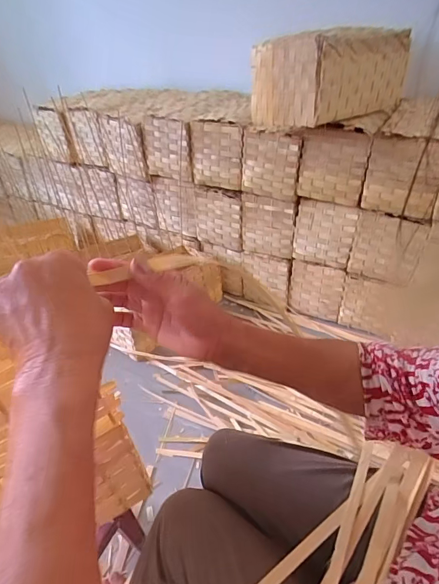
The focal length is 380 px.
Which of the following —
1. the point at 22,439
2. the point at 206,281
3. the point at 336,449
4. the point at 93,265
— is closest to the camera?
the point at 22,439

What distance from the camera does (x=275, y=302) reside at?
1.365m

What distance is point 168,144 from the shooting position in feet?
4.045

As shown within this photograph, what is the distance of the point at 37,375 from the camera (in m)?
0.239

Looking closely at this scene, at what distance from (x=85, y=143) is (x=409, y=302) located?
1261 mm

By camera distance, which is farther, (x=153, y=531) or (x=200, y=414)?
(x=200, y=414)

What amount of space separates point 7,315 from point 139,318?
0.584ft

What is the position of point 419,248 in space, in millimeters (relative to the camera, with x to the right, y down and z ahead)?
(550, -121, 1042)

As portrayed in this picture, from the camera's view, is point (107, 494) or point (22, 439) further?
point (107, 494)

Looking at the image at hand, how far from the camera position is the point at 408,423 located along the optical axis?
0.383 m

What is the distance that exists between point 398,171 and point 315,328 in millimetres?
572

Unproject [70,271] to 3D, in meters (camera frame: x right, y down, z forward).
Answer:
(-0.109, -0.015, 0.276)

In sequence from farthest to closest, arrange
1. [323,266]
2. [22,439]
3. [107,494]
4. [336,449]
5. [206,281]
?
1. [206,281]
2. [323,266]
3. [336,449]
4. [107,494]
5. [22,439]

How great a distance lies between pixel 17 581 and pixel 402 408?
13.57 inches

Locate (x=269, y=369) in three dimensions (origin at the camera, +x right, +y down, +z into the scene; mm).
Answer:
(52, 82, 397)

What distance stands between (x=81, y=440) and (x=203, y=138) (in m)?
1.108

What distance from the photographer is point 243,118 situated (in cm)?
112.8

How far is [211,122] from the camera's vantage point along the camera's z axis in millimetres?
1124

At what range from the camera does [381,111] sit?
3.423ft

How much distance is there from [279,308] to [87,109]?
98.5cm

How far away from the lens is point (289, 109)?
3.010 feet

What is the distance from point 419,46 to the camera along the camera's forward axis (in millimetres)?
1025

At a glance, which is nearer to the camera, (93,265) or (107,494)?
(93,265)
